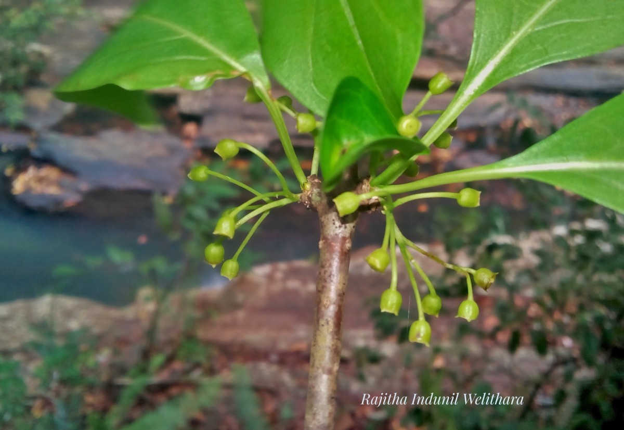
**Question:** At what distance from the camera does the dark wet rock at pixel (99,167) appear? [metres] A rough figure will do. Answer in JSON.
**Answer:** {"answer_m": 2.34}

